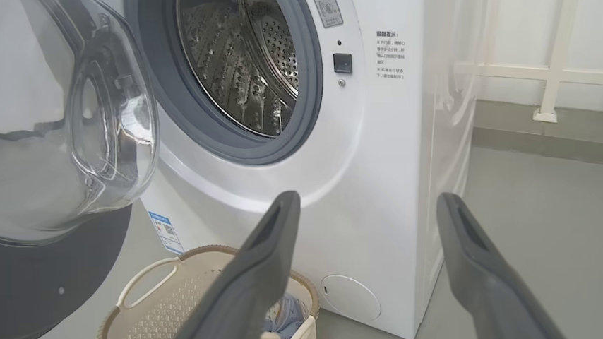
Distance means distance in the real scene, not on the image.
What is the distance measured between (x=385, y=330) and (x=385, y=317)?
0.040 m

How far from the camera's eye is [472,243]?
0.262 feet

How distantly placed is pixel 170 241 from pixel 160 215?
74 millimetres

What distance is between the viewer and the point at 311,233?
54.0 cm

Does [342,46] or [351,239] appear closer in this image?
[342,46]

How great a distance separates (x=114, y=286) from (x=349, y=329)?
52.5 cm

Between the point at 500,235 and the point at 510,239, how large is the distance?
2.4 cm

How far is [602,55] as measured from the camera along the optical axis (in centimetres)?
94.1

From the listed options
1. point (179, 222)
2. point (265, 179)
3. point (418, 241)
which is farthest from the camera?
point (179, 222)

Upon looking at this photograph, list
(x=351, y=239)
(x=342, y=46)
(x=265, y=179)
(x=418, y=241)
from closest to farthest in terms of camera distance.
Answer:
(x=342, y=46)
(x=418, y=241)
(x=351, y=239)
(x=265, y=179)

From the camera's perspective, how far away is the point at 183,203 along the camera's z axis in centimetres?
70.0

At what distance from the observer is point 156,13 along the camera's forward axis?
1.890 feet

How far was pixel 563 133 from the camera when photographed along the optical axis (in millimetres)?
977

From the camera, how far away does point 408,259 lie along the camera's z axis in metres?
0.460

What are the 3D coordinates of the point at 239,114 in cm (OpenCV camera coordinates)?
(-11.4, -10.3, 66.7)

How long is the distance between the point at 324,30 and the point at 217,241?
0.476 meters

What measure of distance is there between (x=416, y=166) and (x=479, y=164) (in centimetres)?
77.1

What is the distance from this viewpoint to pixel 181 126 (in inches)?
24.41

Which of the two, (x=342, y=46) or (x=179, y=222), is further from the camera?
(x=179, y=222)

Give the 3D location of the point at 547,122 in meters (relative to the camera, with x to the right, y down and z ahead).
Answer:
(0.822, -0.160, 1.048)

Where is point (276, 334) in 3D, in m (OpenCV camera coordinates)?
(-0.037, 0.243, 0.518)

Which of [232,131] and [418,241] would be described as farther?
[232,131]

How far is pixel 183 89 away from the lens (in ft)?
2.069
